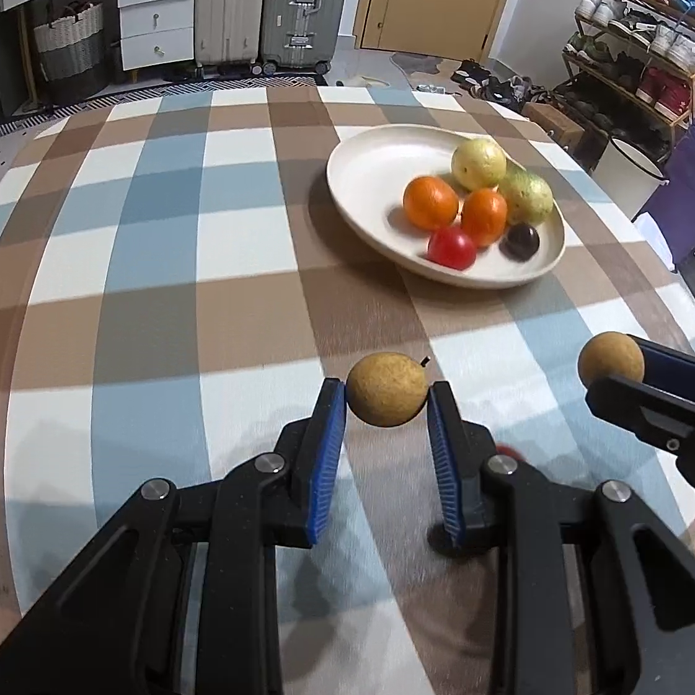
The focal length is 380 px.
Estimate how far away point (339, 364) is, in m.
0.20
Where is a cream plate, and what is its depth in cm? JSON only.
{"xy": [371, 171], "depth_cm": 30.8}
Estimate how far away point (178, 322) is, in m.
0.20
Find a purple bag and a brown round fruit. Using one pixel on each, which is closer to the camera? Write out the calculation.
Purple bag: pixel (694, 210), depth ≈ 98.9 cm
Brown round fruit: pixel (388, 384), depth ≈ 11.4 cm
Compare the depths: 11.4 < 98.9
Closer: brown round fruit
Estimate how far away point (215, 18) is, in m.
1.17
